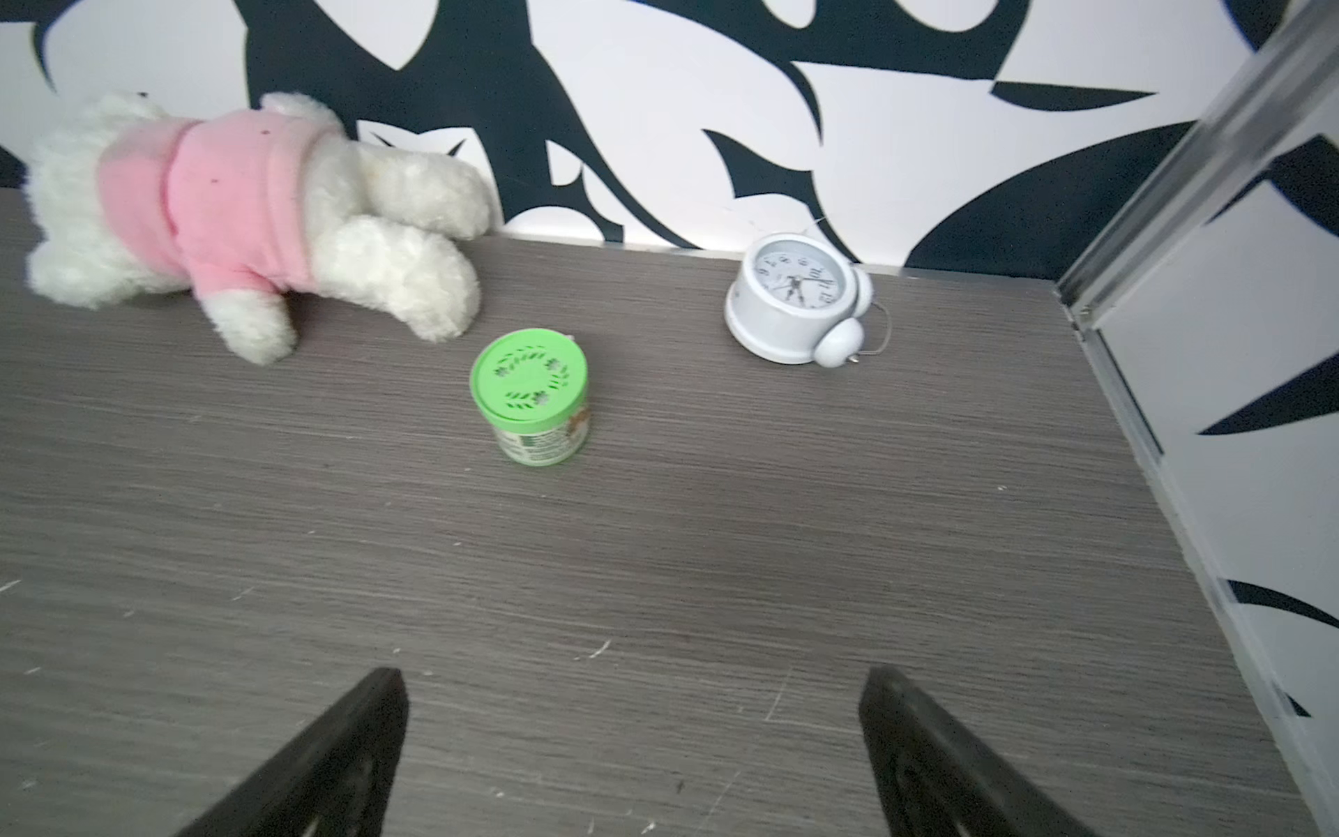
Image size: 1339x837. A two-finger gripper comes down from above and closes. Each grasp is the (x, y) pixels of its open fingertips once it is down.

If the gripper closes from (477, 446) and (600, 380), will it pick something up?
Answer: Yes

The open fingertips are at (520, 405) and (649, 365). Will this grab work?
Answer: No

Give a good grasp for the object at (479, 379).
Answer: [[467, 428], [605, 386]]

